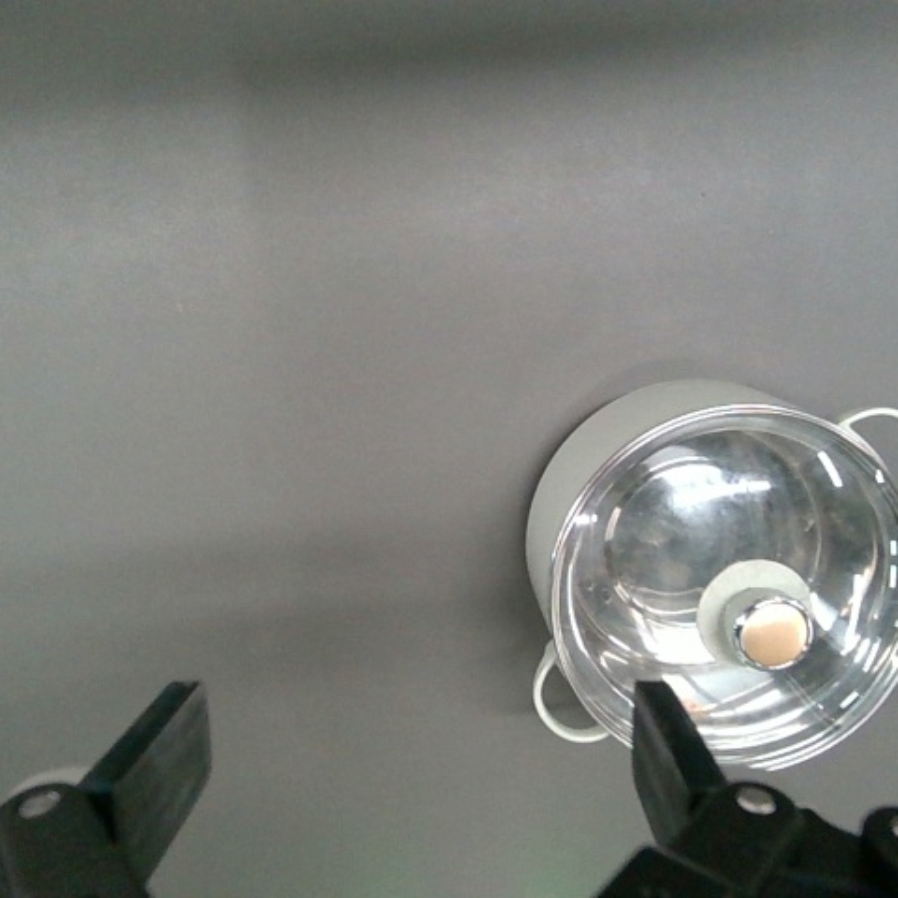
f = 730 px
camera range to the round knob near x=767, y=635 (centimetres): 40.2
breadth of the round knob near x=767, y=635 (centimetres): 4.0
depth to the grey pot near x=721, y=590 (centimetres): 42.6
